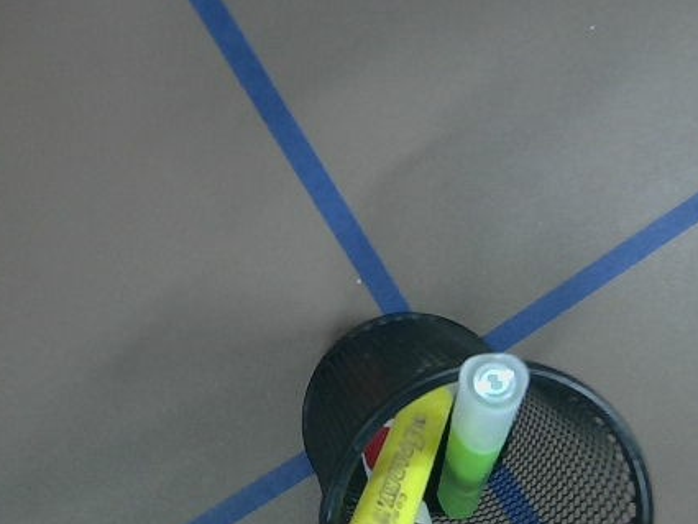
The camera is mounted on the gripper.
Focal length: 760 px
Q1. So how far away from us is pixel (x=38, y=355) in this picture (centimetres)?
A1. 26.9

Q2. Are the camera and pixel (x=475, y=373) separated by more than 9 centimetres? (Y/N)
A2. Y

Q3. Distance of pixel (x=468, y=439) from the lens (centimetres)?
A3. 20.1

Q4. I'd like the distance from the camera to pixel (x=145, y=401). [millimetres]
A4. 276

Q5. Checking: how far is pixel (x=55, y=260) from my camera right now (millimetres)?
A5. 267

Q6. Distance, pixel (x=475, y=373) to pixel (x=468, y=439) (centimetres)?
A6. 2.4

